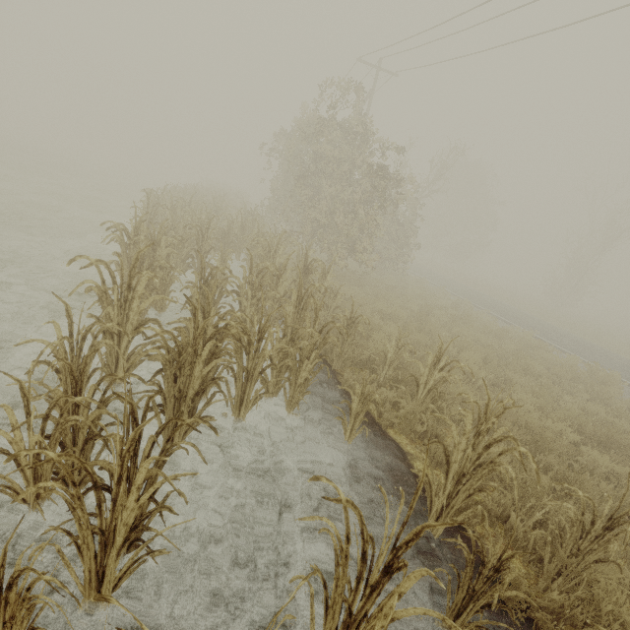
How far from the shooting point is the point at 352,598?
1883mm

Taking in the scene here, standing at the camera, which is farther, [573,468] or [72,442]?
[573,468]

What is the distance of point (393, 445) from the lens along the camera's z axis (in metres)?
4.83

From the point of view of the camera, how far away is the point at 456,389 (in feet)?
19.7

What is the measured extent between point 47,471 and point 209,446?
1656mm

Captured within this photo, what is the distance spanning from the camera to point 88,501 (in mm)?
2969

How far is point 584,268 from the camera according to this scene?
31594 millimetres

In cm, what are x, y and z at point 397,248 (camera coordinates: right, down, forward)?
(491, -397, 1883)

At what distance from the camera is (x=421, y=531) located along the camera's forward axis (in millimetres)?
1578

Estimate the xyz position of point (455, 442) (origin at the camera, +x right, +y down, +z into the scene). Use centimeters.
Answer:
(148, 135, 333)

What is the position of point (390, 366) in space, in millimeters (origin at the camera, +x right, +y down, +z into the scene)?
(1465, 1006, 6129)

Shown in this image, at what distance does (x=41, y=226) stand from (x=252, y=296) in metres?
8.39

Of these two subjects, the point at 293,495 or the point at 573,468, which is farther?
the point at 573,468

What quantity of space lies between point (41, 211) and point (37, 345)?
386 inches

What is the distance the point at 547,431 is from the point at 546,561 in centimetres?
258

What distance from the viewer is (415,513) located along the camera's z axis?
3801 millimetres

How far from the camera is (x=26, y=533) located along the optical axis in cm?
261

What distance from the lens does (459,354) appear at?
8859mm

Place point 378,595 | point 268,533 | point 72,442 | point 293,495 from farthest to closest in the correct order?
point 293,495
point 268,533
point 72,442
point 378,595

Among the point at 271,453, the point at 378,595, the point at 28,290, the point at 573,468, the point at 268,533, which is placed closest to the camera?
the point at 378,595

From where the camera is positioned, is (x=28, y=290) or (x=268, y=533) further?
(x=28, y=290)
